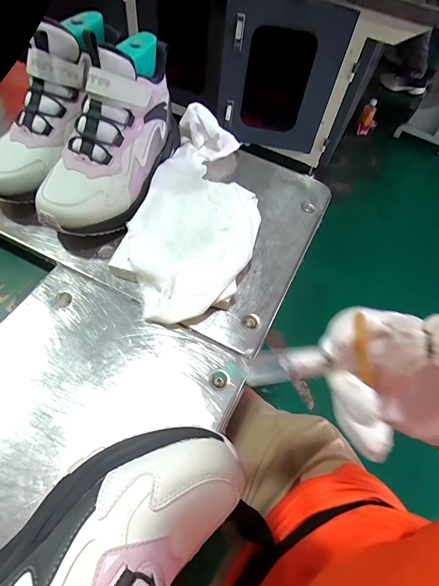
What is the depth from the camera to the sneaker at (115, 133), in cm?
40.1
